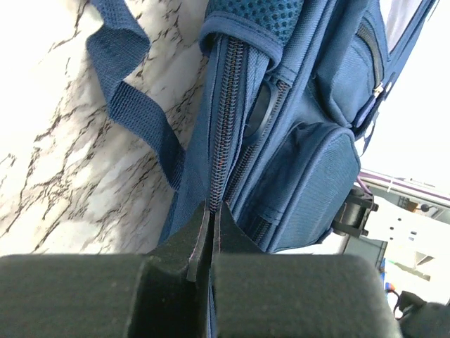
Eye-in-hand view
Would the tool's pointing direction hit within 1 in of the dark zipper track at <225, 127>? no
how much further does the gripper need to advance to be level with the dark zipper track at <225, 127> 10 mm
